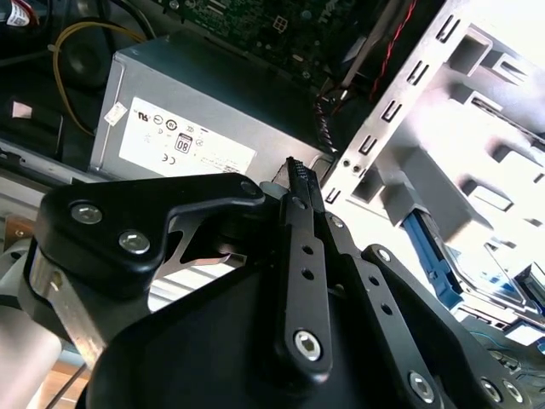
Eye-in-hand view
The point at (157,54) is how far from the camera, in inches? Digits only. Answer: 8.3
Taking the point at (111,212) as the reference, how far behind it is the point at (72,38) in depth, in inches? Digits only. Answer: 9.3
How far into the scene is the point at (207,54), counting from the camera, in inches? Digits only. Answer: 10.6
